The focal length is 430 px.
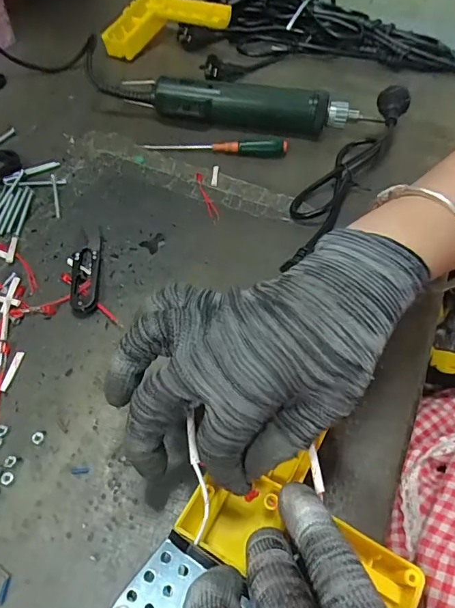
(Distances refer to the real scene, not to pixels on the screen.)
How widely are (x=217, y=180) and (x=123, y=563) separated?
32.7cm

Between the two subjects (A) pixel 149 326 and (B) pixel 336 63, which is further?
(B) pixel 336 63

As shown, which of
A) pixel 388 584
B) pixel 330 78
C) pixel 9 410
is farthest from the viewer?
pixel 330 78

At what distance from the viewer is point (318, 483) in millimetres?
222

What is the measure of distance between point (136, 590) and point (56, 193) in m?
0.33

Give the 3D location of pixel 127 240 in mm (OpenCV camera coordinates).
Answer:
(-87, -55, 373)

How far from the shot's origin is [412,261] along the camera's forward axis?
0.695 ft

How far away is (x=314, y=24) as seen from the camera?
602 mm

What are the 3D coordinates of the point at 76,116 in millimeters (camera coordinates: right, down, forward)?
(-171, -212, 483)

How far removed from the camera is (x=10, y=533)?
0.24m

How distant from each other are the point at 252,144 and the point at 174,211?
11.9 centimetres

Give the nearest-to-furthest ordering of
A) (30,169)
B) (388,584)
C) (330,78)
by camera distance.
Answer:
(388,584) < (30,169) < (330,78)

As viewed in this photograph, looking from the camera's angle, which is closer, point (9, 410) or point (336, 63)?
point (9, 410)

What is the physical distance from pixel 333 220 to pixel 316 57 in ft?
1.04

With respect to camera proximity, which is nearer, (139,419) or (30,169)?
(139,419)

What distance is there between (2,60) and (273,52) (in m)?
0.35

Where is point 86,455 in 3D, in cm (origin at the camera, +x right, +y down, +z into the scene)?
(-8.7, 9.3, 26.5)

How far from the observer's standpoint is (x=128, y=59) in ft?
1.88

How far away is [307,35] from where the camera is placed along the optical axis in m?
0.60

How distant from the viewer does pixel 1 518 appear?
0.797 ft

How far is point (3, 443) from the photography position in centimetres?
26.6

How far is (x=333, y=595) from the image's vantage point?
0.17m
